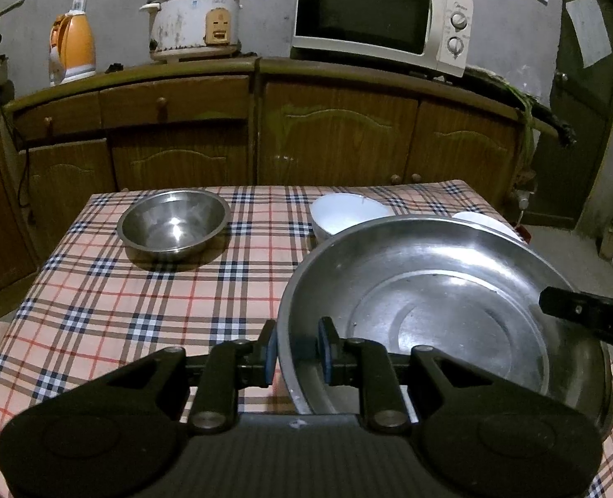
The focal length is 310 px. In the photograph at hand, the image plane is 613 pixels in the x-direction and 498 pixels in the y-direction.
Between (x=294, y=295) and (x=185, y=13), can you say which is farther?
(x=185, y=13)

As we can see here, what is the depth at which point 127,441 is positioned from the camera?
0.147ft

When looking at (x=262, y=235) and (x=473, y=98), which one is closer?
(x=262, y=235)

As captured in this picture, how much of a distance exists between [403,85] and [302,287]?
2.117ft

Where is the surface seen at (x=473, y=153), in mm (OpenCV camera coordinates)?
(458, -265, 733)

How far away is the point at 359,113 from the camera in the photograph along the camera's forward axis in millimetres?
669

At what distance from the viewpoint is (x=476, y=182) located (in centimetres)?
78.7

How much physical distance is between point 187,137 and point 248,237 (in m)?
0.377

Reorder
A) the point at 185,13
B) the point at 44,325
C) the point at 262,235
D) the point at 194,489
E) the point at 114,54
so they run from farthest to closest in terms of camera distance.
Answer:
the point at 114,54
the point at 185,13
the point at 262,235
the point at 44,325
the point at 194,489

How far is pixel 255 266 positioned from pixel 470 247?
0.283m

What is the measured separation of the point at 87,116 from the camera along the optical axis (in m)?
0.574

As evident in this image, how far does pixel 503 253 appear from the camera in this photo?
21.6cm

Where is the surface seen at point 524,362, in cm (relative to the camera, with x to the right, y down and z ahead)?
(15.2, 7.7, 16.4)

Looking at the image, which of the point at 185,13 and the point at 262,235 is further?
the point at 185,13

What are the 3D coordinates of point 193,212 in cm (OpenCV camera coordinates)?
(-18.1, -6.0, 47.1)

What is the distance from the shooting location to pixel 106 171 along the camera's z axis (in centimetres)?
67.9

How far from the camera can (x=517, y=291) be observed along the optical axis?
20.2cm

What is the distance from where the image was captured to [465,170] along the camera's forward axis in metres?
0.765

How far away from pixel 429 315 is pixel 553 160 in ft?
6.105

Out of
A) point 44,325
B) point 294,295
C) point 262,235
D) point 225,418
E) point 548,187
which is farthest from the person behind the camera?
point 548,187

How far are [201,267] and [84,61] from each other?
0.797m

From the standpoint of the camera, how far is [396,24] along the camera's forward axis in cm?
59.2

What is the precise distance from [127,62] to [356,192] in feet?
3.388
